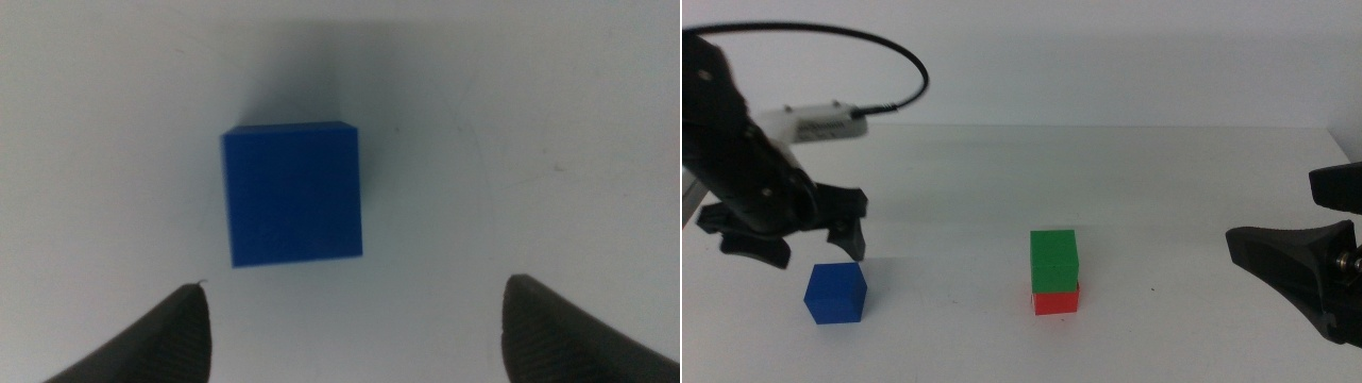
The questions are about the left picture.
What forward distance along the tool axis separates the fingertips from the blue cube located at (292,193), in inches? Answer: 2.5 inches.
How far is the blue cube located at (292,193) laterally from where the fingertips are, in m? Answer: Left 0.021 meters.
